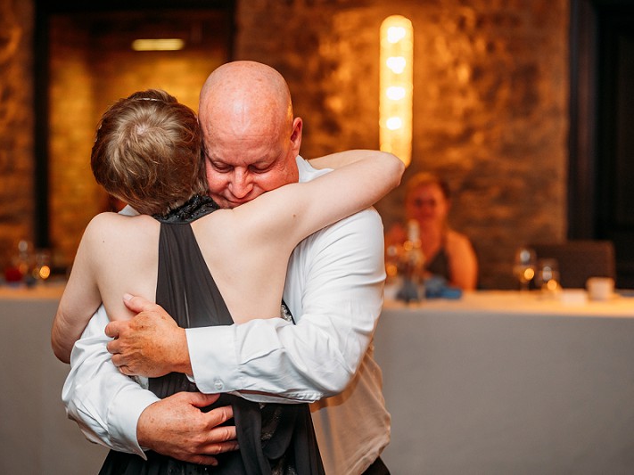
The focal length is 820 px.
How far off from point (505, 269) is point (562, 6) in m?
1.91

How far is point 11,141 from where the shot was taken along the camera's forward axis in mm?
6313

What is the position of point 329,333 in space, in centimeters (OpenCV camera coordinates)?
(2, 17, 147)

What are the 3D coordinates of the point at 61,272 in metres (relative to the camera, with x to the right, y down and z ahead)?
(-1.91, 0.26, 6.15)

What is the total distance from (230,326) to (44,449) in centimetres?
244

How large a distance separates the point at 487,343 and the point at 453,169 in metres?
2.73

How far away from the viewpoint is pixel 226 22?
244 inches

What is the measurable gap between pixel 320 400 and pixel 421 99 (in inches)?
175

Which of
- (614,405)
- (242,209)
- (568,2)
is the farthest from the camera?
(568,2)

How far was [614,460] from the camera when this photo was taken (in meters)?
3.27

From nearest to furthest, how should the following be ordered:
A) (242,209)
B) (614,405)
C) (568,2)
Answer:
(242,209)
(614,405)
(568,2)

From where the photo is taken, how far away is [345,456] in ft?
5.94

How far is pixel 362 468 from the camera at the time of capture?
1871mm

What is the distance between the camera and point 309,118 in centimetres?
604

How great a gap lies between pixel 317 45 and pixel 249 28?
0.55 m

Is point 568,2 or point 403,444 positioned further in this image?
point 568,2

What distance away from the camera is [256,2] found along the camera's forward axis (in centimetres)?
611

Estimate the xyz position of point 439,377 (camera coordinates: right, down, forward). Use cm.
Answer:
(51, 58, 341)

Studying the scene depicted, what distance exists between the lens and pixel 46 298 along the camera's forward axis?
3711 mm

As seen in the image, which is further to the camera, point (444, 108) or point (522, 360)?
point (444, 108)

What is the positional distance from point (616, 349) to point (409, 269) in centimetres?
93

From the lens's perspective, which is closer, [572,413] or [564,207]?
[572,413]

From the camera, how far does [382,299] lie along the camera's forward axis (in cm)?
163
